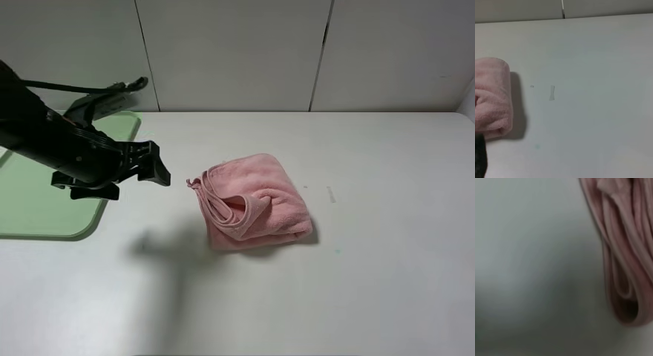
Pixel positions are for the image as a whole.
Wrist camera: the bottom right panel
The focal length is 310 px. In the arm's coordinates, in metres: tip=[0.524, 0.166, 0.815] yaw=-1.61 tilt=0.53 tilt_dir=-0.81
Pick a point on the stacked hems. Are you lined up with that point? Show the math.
Stacked hems: pixel (634, 248)
Spot straight below the gripper: (484, 274)
Gap right in the image: about 0.087 m
Gap up in the image: about 0.018 m
Image right, in the arm's axes = (cos(yaw), sin(yaw)) = (cos(-1.61), sin(-1.61)) = (-0.039, -0.999)
Image up, in the arm's axes = (-sin(yaw), cos(yaw)) = (0.999, -0.039)
Move = gap right * image right + gap up * image up = 0.087 * (-0.039, -0.999) + 0.018 * (0.999, -0.039) = (0.015, -0.088) m
Goal = tip + move = (0.524, 0.166) + (0.015, -0.088) = (0.539, 0.078) m
Length of the move = sqrt(0.015^2 + (-0.088)^2) = 0.089 m
Lined up (within 0.02 m)? 0.089 >= 0.02, so no
